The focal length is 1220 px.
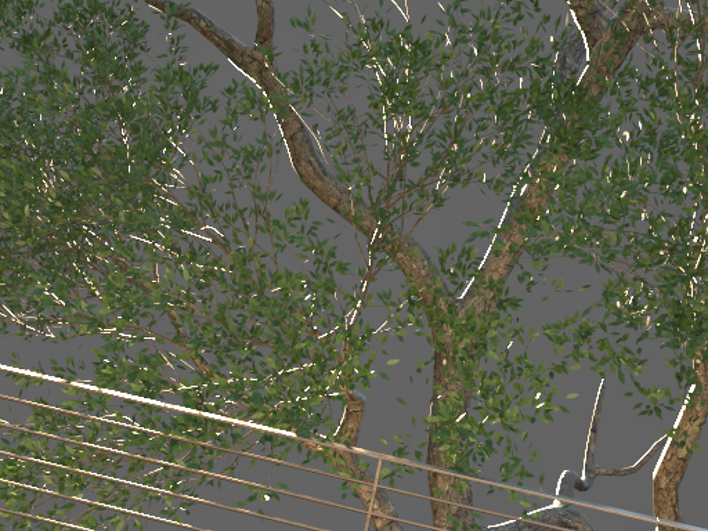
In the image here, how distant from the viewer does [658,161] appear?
765cm

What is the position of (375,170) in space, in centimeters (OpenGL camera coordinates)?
(12, 54, -697)

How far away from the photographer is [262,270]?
6462 mm

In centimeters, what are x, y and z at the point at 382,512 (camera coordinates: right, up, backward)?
(23, -196, -993)

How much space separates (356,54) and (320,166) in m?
4.82

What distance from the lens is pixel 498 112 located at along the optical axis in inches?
274

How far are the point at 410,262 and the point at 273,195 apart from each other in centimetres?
399

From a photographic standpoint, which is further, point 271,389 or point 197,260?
point 197,260

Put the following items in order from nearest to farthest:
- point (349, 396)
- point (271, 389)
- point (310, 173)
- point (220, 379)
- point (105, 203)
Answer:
point (220, 379) → point (271, 389) → point (105, 203) → point (349, 396) → point (310, 173)

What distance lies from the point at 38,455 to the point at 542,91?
3.57 metres

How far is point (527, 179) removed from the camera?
585 centimetres

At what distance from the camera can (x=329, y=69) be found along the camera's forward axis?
6593 mm

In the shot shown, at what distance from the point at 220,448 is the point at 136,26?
6545 mm

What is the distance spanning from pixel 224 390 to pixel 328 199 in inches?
204

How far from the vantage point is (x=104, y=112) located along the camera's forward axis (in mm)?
7307

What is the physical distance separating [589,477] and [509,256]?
3.91 m

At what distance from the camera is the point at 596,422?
14892 mm

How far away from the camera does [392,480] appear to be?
259 inches

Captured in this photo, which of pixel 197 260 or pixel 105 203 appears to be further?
pixel 197 260

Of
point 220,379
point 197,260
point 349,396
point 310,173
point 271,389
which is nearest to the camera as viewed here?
point 220,379

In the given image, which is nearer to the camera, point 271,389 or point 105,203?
point 271,389

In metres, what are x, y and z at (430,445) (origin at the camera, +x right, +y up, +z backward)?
(0.74, -1.72, -11.85)

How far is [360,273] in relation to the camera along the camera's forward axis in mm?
8195
